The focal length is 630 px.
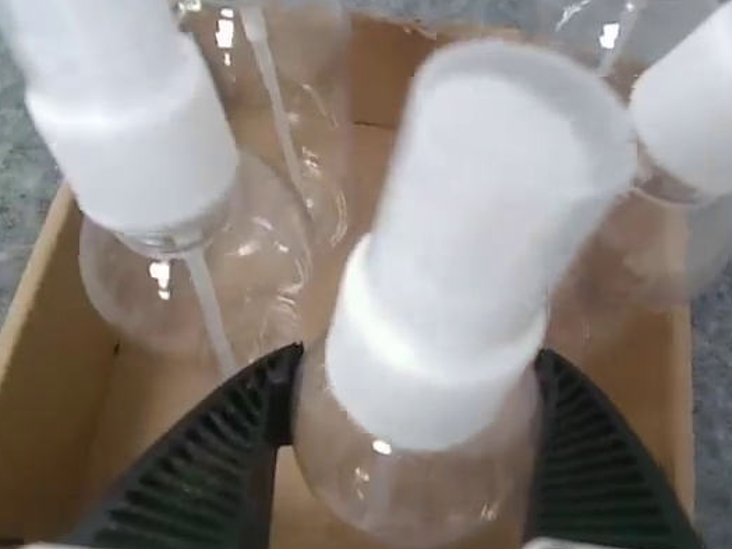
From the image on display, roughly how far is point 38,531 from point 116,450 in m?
0.037

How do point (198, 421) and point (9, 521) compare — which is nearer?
point (198, 421)

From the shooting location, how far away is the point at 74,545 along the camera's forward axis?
81 mm

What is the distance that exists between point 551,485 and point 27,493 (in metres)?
0.157

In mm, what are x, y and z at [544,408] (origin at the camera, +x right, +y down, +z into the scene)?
(32, 24, 111)

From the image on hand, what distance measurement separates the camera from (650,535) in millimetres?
83

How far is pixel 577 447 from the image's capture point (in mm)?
101

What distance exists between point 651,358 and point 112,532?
0.517ft

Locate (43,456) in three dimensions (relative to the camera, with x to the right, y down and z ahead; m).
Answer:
(-0.096, 0.054, 0.192)

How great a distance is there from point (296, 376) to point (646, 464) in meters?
0.062

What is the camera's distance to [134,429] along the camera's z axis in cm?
22.5

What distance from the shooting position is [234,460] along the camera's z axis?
0.100 m

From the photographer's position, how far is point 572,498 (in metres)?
0.090

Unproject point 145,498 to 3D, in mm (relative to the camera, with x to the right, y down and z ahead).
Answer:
(-31, 32, 91)

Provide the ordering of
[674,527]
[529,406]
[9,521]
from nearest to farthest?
[674,527]
[529,406]
[9,521]

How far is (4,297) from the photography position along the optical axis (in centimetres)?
24.9

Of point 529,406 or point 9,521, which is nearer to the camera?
point 529,406

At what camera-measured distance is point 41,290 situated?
0.181 m

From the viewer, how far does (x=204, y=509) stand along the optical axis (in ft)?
0.297

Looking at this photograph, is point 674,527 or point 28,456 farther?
point 28,456

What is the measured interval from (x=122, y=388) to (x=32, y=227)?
84 mm

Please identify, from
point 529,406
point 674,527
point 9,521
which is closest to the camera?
point 674,527
